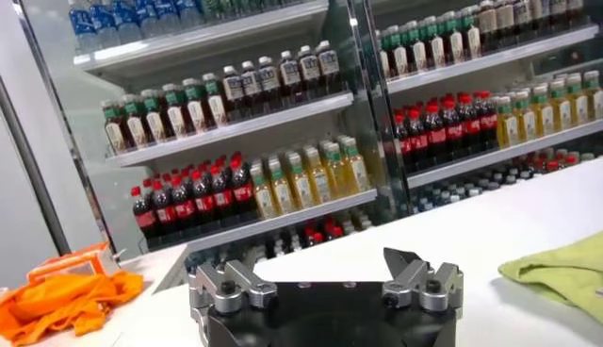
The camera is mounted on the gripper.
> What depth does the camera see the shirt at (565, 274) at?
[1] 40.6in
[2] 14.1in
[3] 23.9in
2
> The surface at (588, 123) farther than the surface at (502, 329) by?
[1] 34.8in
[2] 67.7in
1
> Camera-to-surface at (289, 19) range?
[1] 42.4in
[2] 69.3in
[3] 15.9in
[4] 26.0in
1
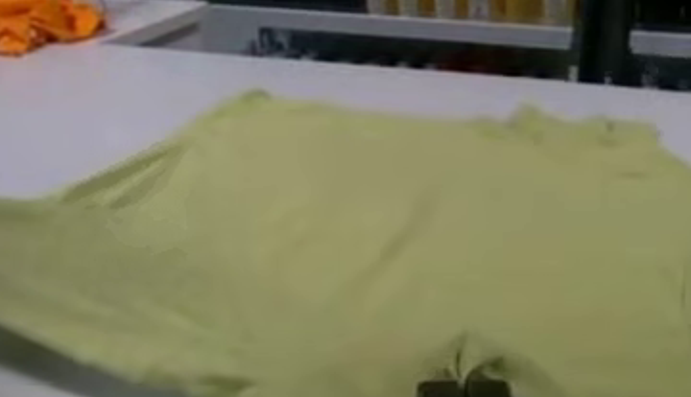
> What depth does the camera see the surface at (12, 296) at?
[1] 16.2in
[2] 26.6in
1
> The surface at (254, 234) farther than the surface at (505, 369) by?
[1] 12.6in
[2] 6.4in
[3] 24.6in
2
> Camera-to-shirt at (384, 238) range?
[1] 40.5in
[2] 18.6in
2
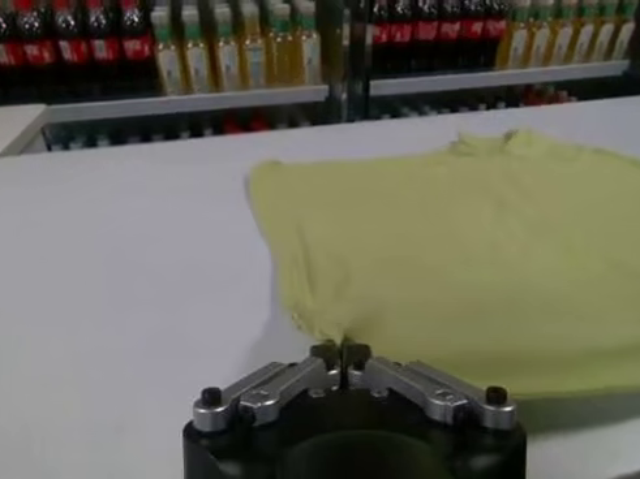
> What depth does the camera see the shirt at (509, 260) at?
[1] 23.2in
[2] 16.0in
2
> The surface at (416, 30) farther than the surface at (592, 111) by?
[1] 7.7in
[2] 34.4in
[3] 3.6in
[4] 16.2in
4
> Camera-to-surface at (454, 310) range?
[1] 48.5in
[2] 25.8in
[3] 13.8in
3
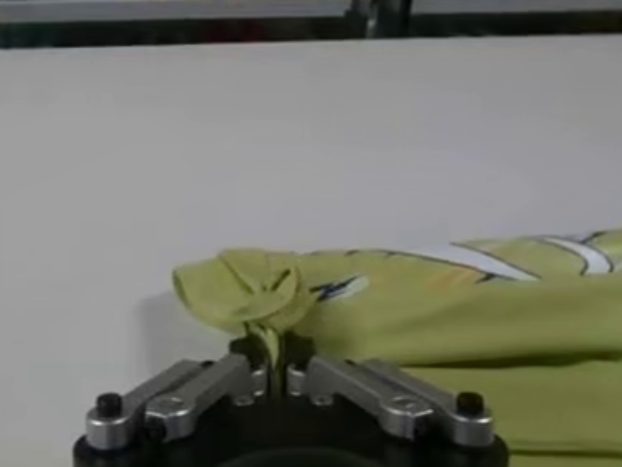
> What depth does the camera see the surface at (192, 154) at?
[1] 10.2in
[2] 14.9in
2
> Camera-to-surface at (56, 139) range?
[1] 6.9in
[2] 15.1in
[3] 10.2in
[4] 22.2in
2
